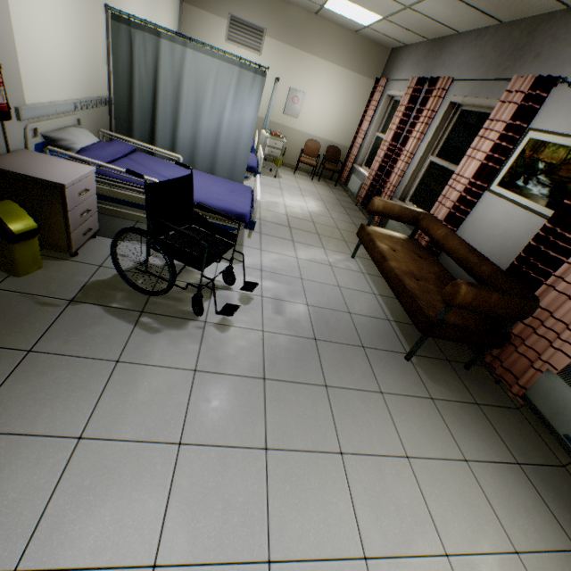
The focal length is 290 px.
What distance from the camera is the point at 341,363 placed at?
250cm

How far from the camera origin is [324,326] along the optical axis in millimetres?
2852

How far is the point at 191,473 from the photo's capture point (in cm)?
151

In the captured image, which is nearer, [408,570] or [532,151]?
[408,570]

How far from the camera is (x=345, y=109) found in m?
7.59

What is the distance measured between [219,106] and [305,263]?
7.75 feet

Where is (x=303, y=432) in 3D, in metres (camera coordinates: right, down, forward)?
(0.12, 0.97, 1.88)

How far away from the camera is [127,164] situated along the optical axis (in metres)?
2.96

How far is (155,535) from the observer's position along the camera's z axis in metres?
1.28

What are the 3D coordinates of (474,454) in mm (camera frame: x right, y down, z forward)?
(1417, 1270, 2145)

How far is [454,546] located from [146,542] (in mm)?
1632

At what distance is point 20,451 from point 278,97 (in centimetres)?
825

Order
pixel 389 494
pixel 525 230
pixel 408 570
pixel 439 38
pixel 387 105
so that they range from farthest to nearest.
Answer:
pixel 387 105, pixel 439 38, pixel 525 230, pixel 389 494, pixel 408 570

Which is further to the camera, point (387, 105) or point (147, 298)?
point (387, 105)

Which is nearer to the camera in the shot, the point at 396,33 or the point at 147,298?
the point at 147,298

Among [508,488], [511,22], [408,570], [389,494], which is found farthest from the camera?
[511,22]

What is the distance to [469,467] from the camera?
2.04 meters

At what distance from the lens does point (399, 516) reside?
1.64 m

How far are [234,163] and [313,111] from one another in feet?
15.3

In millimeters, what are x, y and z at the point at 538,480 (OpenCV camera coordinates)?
(1886, 1454, 2129)

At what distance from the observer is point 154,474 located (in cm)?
146

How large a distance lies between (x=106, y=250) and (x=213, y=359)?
1648 millimetres

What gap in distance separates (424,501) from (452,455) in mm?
503
